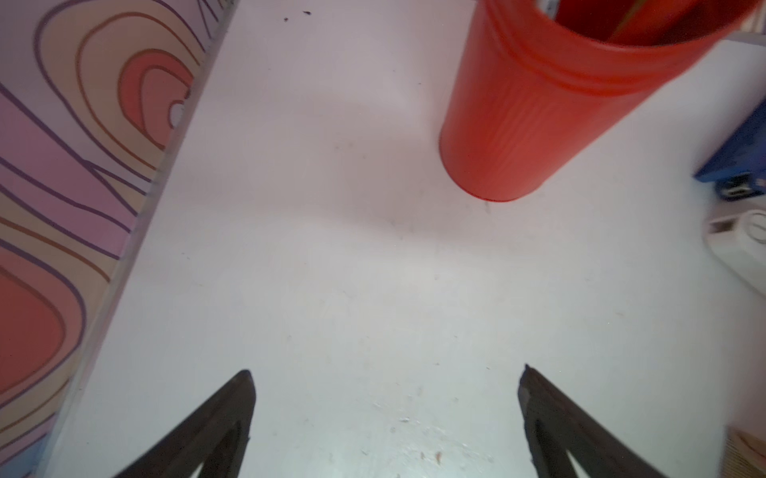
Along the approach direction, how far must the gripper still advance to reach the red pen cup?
72 mm
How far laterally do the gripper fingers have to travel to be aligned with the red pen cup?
right 72 mm
